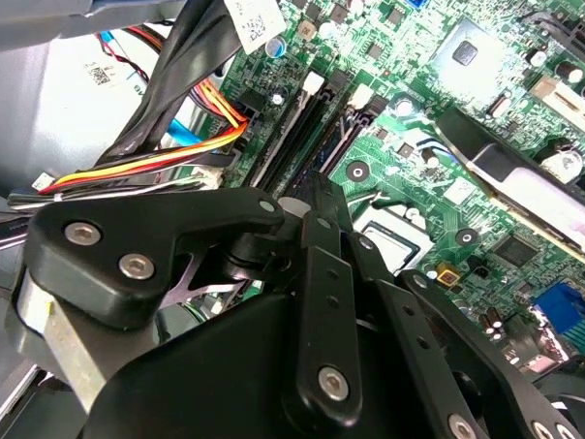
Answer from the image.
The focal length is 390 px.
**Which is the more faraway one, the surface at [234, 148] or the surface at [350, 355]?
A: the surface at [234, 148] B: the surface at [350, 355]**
A

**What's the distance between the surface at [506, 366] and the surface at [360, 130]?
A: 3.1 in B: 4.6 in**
B

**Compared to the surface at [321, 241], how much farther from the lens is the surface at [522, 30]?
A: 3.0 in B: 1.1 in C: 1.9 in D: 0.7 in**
C

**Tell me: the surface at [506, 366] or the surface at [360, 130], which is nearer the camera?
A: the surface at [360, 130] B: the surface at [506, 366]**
B

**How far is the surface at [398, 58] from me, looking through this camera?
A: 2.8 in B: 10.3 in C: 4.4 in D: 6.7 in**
D

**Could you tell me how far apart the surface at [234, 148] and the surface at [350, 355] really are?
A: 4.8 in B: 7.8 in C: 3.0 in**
A

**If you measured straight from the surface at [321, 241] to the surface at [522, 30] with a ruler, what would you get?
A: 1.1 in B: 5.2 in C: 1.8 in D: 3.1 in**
B

